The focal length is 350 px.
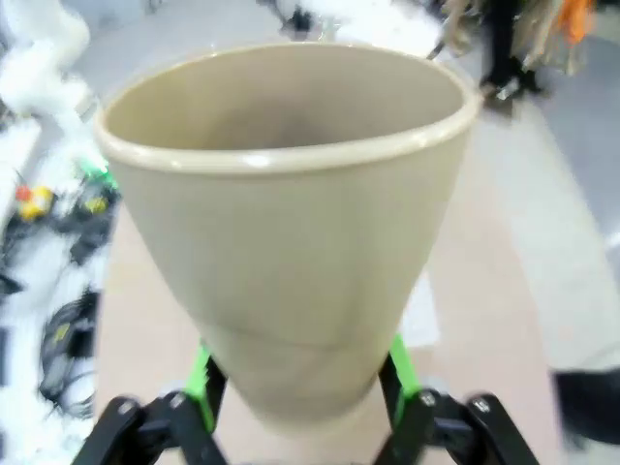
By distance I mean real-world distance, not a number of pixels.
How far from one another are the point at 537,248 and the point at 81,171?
5.501 ft

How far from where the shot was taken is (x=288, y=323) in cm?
7.9

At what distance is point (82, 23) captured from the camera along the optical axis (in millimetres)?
526

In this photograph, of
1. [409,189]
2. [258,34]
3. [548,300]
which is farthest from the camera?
[258,34]

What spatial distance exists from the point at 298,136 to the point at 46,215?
86.0cm

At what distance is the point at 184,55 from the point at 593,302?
291.4 centimetres

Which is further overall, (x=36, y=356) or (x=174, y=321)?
(x=36, y=356)

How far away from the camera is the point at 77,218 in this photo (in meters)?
0.673

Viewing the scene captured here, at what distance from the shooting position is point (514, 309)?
0.395m

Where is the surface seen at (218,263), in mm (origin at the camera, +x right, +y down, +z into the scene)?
(-18, 3, 65)

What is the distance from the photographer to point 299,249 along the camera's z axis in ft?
0.203

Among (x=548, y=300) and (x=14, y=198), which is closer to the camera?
(x=14, y=198)

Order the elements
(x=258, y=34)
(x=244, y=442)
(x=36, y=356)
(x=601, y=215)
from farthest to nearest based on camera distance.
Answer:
1. (x=258, y=34)
2. (x=601, y=215)
3. (x=36, y=356)
4. (x=244, y=442)

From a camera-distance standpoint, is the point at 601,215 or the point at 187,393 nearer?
the point at 187,393

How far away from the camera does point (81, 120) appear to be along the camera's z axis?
0.617m

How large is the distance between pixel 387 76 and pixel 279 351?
0.286 ft

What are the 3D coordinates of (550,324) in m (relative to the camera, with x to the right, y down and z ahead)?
(0.968, 0.316, 1.176)

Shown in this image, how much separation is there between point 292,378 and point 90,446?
6.6cm

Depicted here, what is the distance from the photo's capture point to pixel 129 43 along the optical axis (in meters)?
2.472

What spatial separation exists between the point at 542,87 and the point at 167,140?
99.28 inches

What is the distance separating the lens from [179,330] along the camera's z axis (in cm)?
42.8

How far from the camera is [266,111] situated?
0.119m

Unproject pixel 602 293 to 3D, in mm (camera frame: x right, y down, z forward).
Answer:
(1306, 211, 1190)
